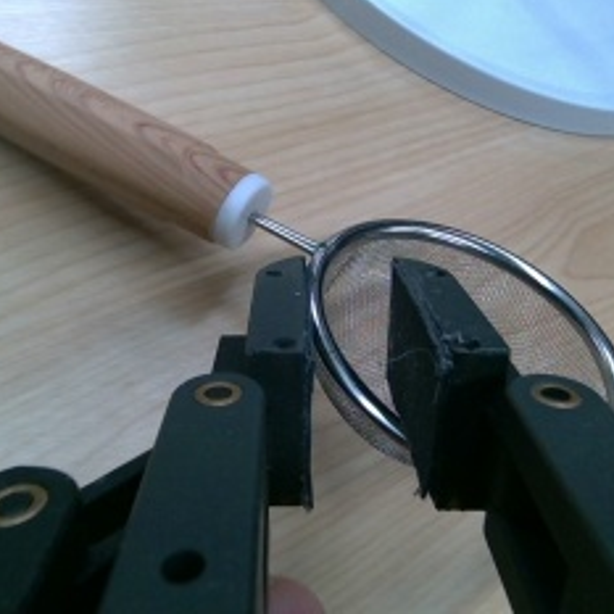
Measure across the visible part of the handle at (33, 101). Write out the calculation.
Real size ~ 1.9 cm
Edge pixels: (13, 142), (51, 66)
Size in pixels = sqrt((51 - 13)**2 + (142 - 66)**2) = 85 px
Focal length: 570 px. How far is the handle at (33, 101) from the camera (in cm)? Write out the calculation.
Distance = focal length * real size / size in pixels = 570 * 1.9 / 85 = 12.7 cm
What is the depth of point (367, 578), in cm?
11.1
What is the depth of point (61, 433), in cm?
10.9
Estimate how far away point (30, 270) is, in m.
0.12
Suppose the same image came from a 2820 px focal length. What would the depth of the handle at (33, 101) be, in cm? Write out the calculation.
Distance = focal length * real size / size in pixels = 2820 * 1.9 / 85 = 63.0 cm
